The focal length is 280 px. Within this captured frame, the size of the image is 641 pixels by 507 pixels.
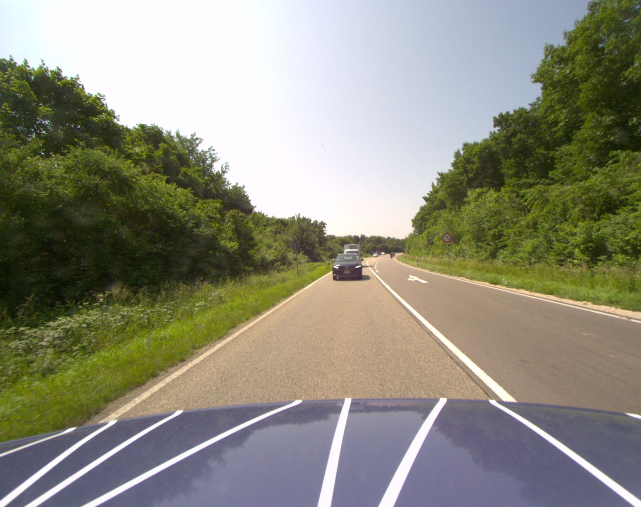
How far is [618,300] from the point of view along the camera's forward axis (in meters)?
6.58

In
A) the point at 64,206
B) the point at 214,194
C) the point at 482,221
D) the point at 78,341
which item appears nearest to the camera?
the point at 78,341

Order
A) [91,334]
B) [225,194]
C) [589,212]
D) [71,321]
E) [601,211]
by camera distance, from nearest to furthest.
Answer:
[91,334] < [71,321] < [601,211] < [589,212] < [225,194]

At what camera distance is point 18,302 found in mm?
7654

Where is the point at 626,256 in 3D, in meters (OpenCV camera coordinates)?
(12.27, 0.12, 10.02)

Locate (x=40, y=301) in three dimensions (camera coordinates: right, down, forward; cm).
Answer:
(-733, 128, 824)

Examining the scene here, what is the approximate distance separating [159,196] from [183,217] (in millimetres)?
1812

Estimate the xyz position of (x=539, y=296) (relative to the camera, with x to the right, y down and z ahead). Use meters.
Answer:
(7.51, 1.48, 8.84)

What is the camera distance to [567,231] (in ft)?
42.6

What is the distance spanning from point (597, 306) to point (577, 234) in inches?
289

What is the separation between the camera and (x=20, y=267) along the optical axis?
302 inches

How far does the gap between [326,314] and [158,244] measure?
8.86m

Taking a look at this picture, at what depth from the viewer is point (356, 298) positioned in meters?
10.6

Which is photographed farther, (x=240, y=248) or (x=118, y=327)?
(x=240, y=248)

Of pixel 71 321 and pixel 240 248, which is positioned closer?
pixel 71 321

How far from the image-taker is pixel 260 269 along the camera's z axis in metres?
22.7

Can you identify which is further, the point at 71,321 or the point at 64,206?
the point at 64,206

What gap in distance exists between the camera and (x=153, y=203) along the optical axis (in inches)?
470

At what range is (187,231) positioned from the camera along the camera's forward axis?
13.7m

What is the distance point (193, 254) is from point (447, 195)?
142ft

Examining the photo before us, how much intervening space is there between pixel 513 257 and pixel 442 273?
4.67 meters

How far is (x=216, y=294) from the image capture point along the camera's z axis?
36.0 feet

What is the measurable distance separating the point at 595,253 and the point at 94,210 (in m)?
20.8
